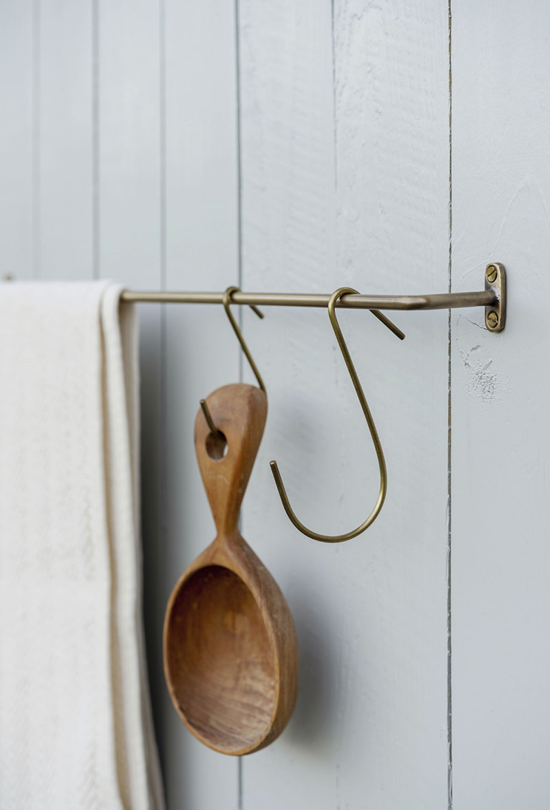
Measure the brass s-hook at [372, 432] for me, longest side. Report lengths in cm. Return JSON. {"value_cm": 9.7}
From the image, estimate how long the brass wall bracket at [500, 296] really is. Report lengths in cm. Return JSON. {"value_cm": 2.7}
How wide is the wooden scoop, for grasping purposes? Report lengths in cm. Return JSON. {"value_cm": 4.9}
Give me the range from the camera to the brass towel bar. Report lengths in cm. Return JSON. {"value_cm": 42.7}
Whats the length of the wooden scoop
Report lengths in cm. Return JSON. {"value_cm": 15.9}
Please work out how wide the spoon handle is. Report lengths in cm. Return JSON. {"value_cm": 2.6}
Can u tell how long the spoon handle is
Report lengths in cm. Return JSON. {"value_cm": 6.7}
